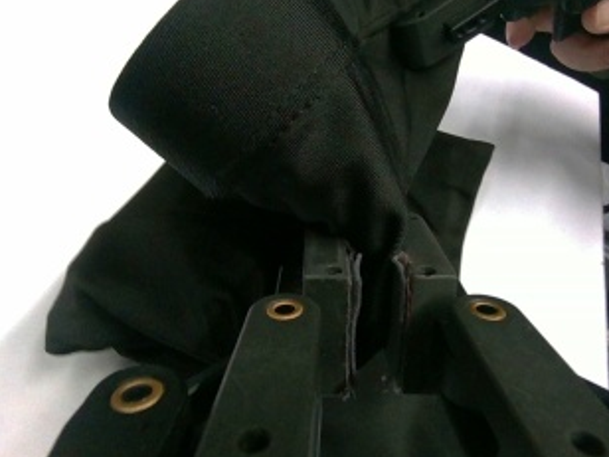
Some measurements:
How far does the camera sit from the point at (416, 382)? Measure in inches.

about 3.2in

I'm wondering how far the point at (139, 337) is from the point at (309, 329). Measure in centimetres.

about 9.2cm

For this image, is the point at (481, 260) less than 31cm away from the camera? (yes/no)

yes

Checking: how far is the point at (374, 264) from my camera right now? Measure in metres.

about 0.092m

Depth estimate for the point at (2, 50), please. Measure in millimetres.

about 229mm

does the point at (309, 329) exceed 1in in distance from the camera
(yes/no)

yes

